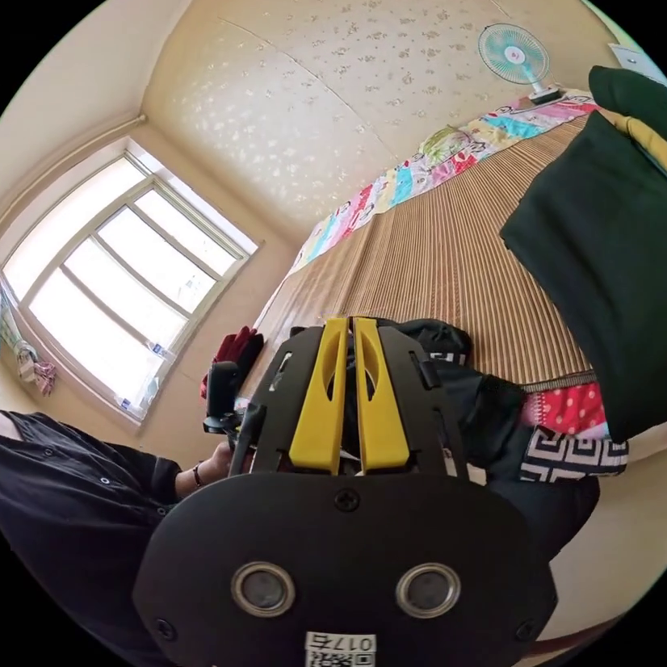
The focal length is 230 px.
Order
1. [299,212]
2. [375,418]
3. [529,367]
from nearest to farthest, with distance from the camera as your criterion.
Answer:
[375,418] → [529,367] → [299,212]

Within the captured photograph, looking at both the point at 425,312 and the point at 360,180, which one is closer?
the point at 425,312

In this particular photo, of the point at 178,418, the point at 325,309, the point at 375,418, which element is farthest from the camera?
the point at 178,418

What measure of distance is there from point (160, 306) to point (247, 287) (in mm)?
739

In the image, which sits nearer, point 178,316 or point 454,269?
point 454,269

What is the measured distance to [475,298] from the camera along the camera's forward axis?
32.9 centimetres

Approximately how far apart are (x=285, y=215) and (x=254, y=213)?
32.5 cm

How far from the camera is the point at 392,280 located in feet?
1.788

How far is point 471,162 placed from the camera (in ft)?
1.991

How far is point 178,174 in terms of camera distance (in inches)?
58.66

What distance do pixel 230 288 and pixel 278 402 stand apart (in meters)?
1.870

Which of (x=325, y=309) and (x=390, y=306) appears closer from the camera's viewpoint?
(x=390, y=306)

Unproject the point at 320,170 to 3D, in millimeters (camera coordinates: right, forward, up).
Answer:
(-119, 1475, 1239)

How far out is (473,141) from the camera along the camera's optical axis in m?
0.694

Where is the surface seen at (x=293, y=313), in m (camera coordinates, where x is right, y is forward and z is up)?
(-0.170, 0.953, 0.083)

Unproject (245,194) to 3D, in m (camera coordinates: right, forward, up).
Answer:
(-0.850, 1.815, 1.295)

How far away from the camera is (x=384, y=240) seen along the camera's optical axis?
28.14 inches

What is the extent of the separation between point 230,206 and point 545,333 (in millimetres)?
2325

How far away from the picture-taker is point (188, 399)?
4.570ft

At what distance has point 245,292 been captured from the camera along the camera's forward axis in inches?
70.28

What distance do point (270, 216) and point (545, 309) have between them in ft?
7.336

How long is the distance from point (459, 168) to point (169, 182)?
237.3 centimetres

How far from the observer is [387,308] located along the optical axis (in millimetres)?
498
